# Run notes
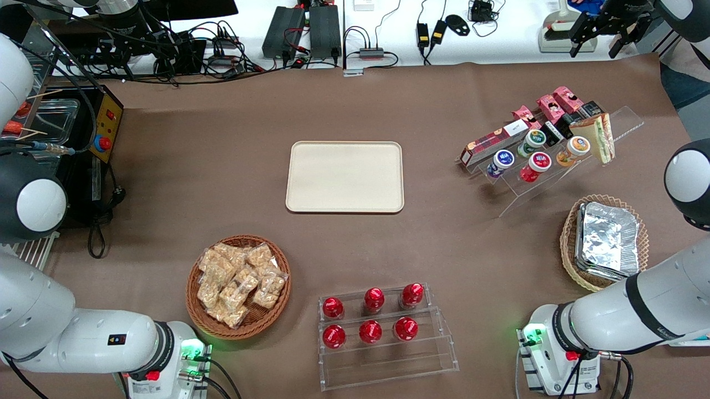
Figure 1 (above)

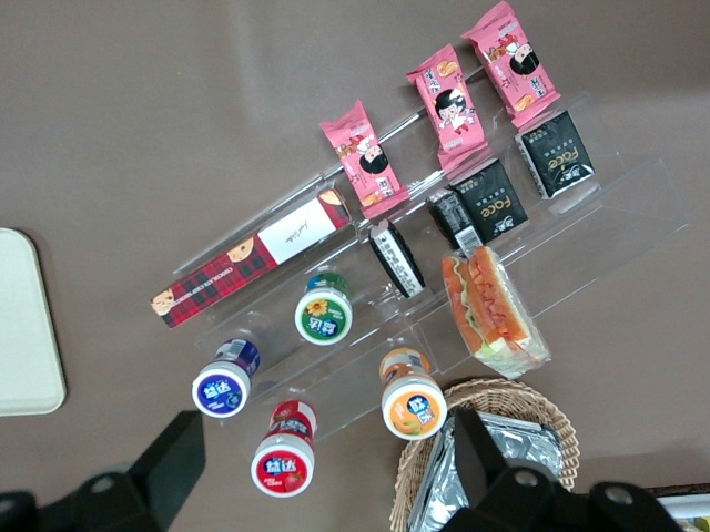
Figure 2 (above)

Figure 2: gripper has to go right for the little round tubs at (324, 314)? no
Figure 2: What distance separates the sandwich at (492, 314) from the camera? 35.1 centimetres, roughly.
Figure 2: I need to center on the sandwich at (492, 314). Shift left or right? Right, judging by the image.
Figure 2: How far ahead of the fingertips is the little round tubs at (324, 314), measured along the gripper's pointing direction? About 25.8 centimetres along the axis.
